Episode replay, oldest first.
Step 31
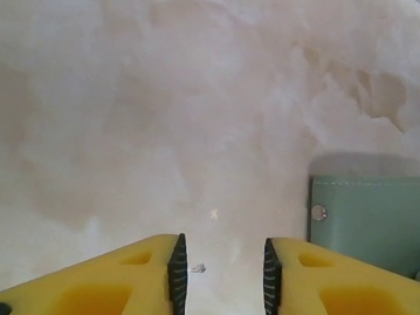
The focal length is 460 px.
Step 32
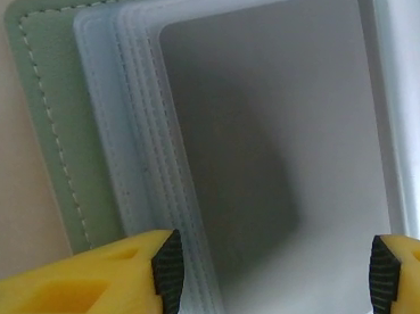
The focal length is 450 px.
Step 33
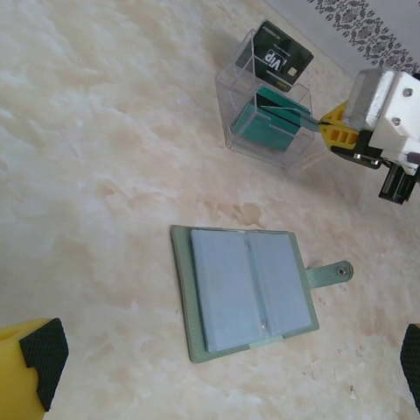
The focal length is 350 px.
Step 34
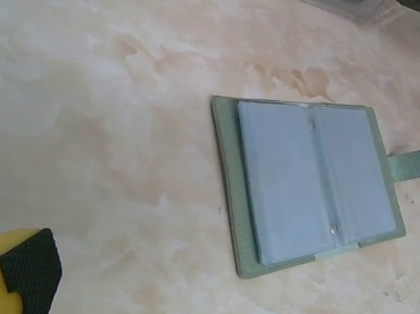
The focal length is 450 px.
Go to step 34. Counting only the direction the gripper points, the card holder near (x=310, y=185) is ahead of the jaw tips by 164 mm.
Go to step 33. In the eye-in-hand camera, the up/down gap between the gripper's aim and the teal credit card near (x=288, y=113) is 5 mm up.
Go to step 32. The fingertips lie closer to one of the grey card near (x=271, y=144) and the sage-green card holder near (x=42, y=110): the grey card.
